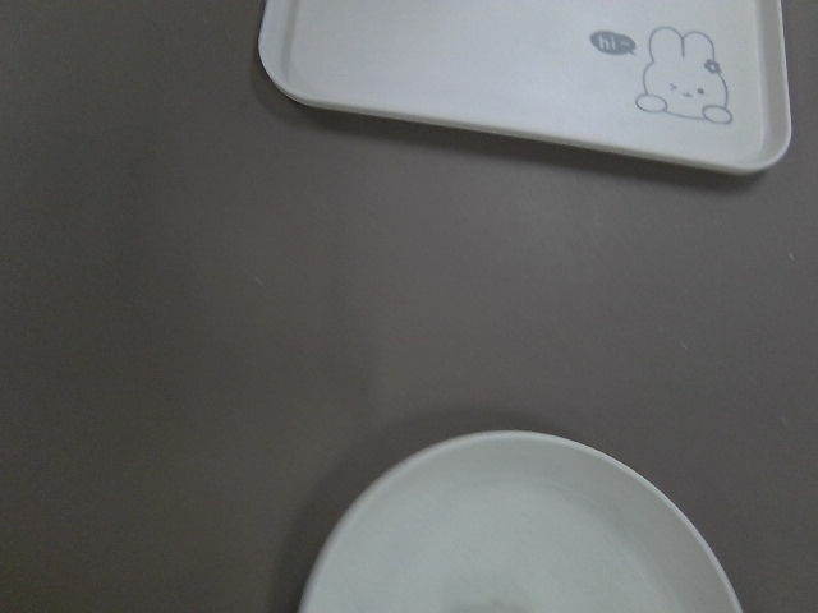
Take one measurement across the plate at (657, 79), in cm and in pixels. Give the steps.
Real span: about 29.8 cm
Edge pixels: (280, 86), (786, 86)
Span in pixels = 786 - 280 = 506 px
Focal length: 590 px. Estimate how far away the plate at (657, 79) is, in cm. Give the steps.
Depth = focal length * real span / span in pixels = 590 * 29.8 / 506 = 34.7 cm
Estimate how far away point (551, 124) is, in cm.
33.1
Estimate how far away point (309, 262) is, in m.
0.301
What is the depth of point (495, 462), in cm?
27.2
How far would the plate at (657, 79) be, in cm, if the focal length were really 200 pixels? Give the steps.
Depth = focal length * real span / span in pixels = 200 * 29.8 / 506 = 11.8 cm
